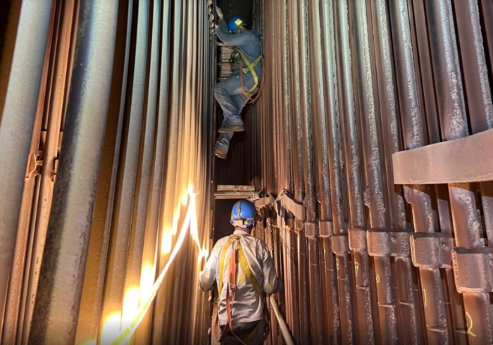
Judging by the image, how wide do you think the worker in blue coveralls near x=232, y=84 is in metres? 0.43 m
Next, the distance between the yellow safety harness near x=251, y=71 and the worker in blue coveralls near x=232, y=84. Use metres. 0.24 m
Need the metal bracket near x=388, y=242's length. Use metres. 0.13 m
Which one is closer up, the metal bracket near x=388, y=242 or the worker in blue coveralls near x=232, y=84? The metal bracket
